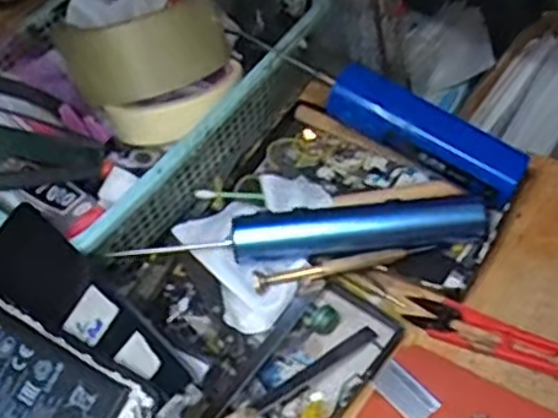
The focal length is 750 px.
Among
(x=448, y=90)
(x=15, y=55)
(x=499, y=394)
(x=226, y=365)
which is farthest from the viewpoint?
(x=448, y=90)

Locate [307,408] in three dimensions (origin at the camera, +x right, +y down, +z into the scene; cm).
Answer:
(1.6, 11.1, 42.0)

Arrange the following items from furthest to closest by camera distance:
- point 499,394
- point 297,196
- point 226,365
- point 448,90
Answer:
point 448,90 > point 297,196 > point 226,365 > point 499,394

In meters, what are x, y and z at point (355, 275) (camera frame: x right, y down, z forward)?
(0.047, 0.041, 0.460)

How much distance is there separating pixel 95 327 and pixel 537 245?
25.9 centimetres

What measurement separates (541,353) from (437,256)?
0.09 m

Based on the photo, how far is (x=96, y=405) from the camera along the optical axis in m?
0.37

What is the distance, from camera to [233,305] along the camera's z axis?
1.502 feet

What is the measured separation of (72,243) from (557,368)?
0.28 m

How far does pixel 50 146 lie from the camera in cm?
46.9

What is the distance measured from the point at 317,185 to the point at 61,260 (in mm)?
168

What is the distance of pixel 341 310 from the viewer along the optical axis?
0.45 metres

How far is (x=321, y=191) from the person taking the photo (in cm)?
50.2

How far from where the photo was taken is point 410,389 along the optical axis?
40.9 centimetres

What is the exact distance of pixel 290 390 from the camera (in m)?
0.43

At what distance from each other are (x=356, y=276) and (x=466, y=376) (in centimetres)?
9.2

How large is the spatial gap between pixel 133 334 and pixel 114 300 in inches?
0.82

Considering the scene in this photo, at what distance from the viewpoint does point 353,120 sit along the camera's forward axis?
48.0cm

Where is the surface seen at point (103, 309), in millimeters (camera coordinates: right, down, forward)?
(-89, 52, 406)

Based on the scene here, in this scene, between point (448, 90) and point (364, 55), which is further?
point (448, 90)

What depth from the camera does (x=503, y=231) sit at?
1.513 feet

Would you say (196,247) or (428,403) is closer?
(428,403)
